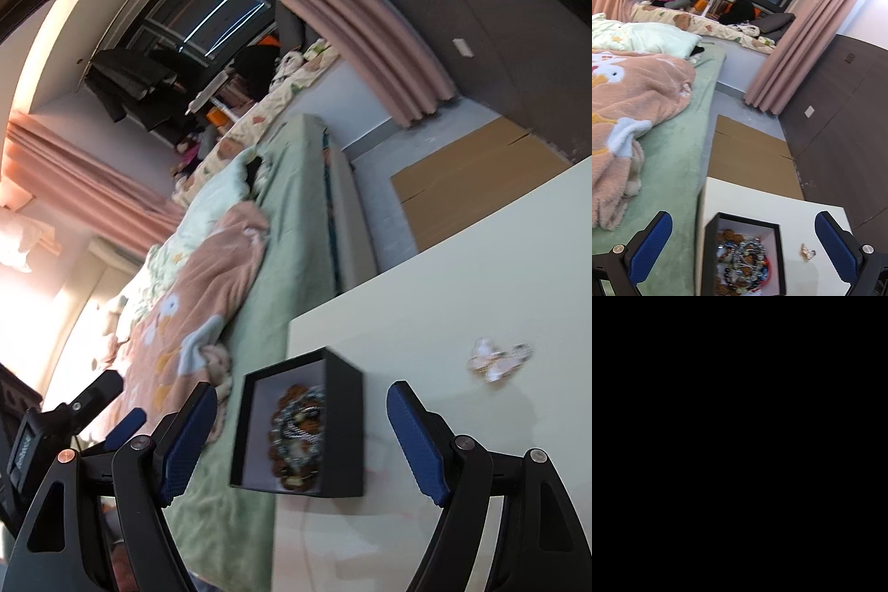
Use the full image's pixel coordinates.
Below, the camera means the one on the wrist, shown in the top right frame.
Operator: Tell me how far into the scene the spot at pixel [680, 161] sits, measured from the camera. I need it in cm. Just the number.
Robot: 31.6
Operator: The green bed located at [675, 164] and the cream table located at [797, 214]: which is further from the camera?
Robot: cream table
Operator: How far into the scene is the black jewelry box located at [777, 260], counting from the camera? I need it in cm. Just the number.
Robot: 20.4
